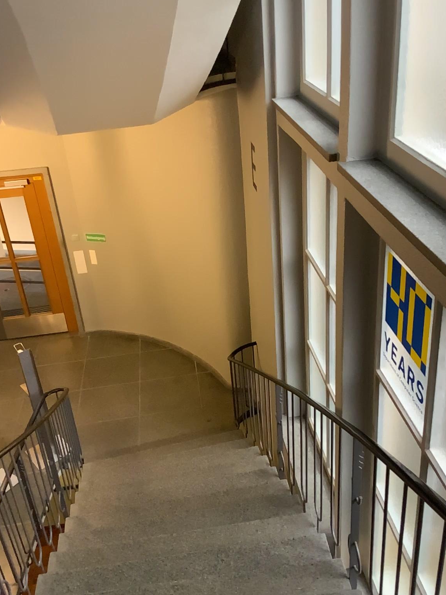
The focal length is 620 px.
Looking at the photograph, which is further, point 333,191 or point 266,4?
point 266,4

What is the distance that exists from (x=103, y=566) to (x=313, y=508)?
4.10ft

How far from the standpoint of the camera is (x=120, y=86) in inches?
155

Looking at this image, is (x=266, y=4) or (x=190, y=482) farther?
(x=190, y=482)

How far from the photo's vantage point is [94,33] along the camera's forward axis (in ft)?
10.3

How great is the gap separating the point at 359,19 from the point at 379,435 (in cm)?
216

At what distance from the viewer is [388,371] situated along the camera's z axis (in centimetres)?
306

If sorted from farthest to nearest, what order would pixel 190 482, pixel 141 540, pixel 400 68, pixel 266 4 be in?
1. pixel 190 482
2. pixel 266 4
3. pixel 141 540
4. pixel 400 68

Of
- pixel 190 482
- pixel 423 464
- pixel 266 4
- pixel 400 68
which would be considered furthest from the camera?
pixel 190 482

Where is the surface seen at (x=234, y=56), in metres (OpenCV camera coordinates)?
(0.09, -1.89, 4.86)

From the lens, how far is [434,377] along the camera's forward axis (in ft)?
8.28

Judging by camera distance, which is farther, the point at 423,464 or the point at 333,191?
the point at 333,191

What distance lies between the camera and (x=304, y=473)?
159 inches

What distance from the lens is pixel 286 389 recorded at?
4.39m

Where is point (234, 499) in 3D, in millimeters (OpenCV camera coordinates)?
(80, 1426, 4353)

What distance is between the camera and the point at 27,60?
134 inches

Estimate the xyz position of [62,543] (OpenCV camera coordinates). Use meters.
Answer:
(-0.99, 1.52, 3.85)

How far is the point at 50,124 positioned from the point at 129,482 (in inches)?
111

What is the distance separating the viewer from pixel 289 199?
4729mm

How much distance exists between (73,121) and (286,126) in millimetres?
1597

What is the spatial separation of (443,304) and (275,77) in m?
2.97

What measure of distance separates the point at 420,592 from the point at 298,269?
2.83 m

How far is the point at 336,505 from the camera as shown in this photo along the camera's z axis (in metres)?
3.16
